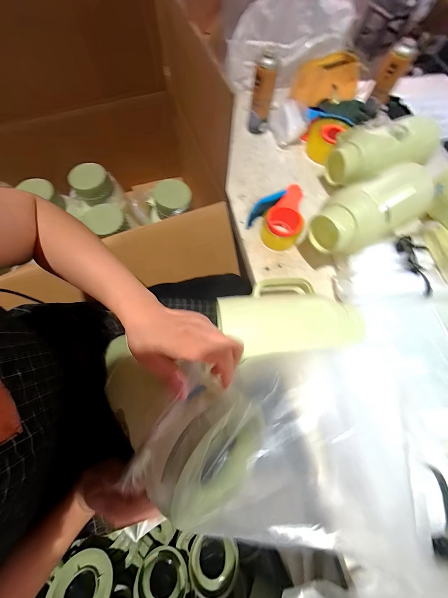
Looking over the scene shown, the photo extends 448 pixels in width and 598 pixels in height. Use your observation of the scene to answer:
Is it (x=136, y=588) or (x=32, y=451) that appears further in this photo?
(x=136, y=588)

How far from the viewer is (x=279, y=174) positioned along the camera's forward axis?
646 mm

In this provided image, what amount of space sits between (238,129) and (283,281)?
566 mm

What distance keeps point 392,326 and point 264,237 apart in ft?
1.134

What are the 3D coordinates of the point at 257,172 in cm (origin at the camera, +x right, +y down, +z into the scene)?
(9.4, -36.2, 63.1)

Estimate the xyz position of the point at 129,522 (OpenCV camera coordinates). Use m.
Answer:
(-0.112, 0.263, 0.261)

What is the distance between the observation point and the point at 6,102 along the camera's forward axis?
72.2 cm

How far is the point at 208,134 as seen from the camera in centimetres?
61.3

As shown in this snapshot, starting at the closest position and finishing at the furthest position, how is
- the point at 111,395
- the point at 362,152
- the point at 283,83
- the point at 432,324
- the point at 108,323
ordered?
the point at 111,395
the point at 108,323
the point at 432,324
the point at 362,152
the point at 283,83

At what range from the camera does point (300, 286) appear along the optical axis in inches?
17.12

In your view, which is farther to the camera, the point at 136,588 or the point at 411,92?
the point at 411,92

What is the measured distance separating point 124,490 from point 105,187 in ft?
2.166

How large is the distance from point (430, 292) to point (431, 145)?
356 millimetres

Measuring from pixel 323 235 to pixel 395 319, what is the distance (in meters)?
0.240

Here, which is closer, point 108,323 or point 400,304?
point 108,323

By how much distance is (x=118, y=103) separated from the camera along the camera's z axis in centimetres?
63.9

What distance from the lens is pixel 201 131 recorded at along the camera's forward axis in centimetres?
59.6

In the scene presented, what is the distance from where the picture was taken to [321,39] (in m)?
0.699

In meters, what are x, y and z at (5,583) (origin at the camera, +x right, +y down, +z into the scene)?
(-0.232, 0.302, 0.236)

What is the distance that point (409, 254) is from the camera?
1.655 ft

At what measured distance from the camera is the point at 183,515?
0.208m

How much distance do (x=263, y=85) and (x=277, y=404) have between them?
29.89 inches

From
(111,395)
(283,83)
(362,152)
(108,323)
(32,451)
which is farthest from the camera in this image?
(283,83)
